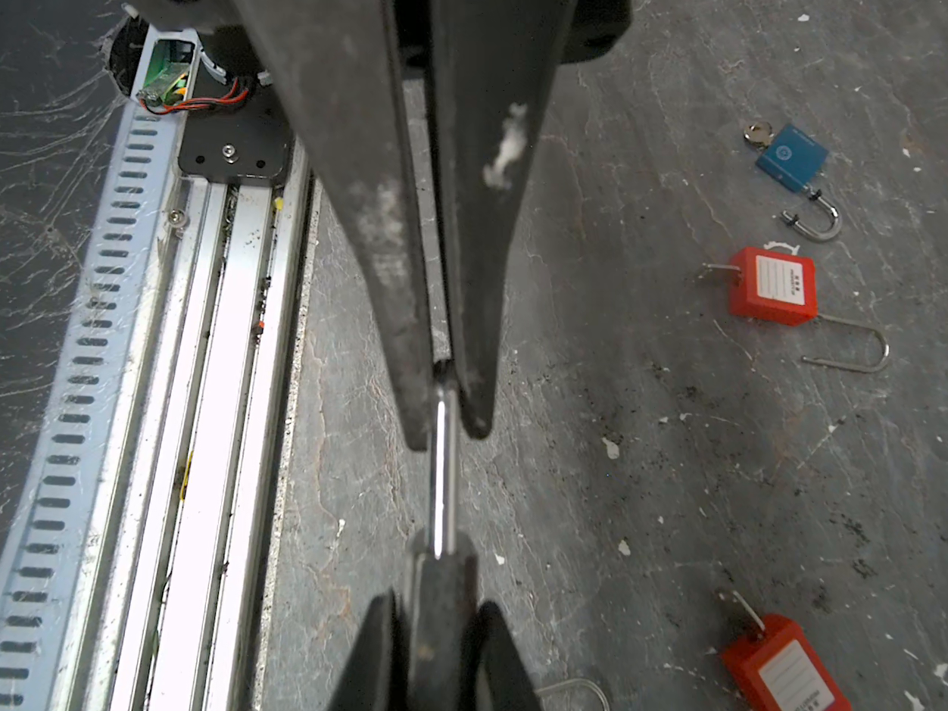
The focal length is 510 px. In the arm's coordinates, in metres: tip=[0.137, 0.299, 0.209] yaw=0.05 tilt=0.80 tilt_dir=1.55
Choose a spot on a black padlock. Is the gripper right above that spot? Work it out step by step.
Black padlock: at (439, 637)
Where the gripper would land: (401, 554)
Error right in the image ≈ 0.000 m
Error up in the image ≈ 0.002 m
Image right, in the arm's axes = (cos(yaw), sin(yaw)) = (cos(0.05), sin(0.05)) = (0.999, 0.050)
Image up, in the arm's axes = (-sin(yaw), cos(yaw)) = (-0.050, 0.999)
Move = error right * image right + error up * image up = 0.000 * (0.999, 0.050) + 0.002 * (-0.050, 0.999) = (0.000, 0.002) m
Goal = tip + move = (0.137, 0.299) + (0.000, 0.002) = (0.137, 0.301) m
Distance to move = sqrt(0.000^2 + 0.002^2) = 0.002 m
Lined up (within 0.02 m)? 0.002 < 0.02, so yes
